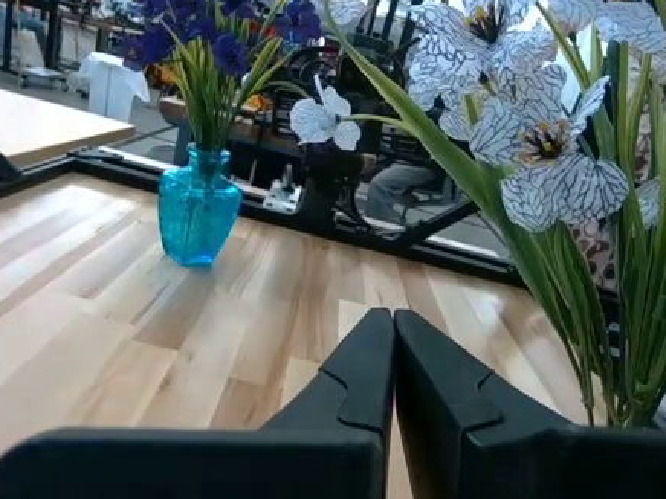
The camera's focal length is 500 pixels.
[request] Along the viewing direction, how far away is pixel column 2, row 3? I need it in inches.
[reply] around 186.8 in
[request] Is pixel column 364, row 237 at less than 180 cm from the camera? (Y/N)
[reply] Y
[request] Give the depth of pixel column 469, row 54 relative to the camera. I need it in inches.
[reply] around 4.6 in
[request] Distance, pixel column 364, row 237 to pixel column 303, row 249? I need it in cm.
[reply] around 11.8 cm
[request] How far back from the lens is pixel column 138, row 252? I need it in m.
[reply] around 0.551 m
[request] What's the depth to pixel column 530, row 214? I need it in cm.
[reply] around 12.3 cm
